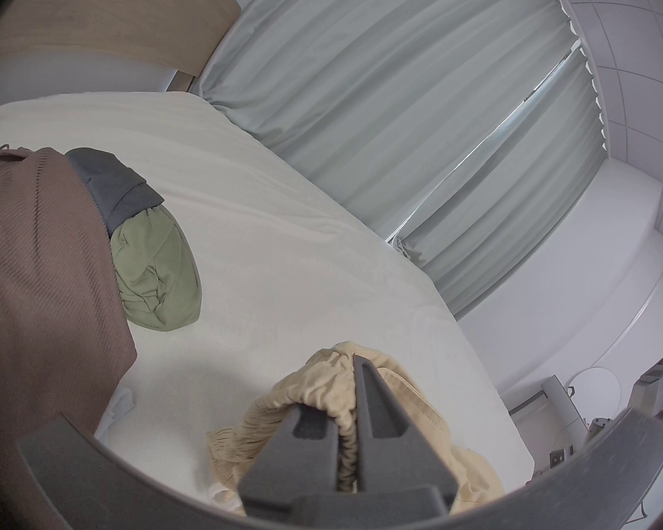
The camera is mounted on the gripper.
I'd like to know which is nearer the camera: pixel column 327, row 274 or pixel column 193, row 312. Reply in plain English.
Of pixel column 327, row 274 and pixel column 193, row 312, the shallower in depth is pixel column 193, row 312.
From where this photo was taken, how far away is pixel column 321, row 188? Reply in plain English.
Pixel column 321, row 188 appears at a camera distance of 111.2cm.
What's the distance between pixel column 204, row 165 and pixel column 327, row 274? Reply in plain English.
The Euclidean distance from pixel column 204, row 165 to pixel column 327, row 274 measures 38.3cm.
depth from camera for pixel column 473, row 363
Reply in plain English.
The range from the camera to pixel column 473, row 363 is 79.3cm.
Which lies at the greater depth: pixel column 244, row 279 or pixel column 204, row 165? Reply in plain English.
Of the two, pixel column 244, row 279 and pixel column 204, row 165, the farther is pixel column 204, row 165.
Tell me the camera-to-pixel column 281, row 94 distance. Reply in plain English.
In this image, the depth of pixel column 281, row 94 is roughly 77.9cm.
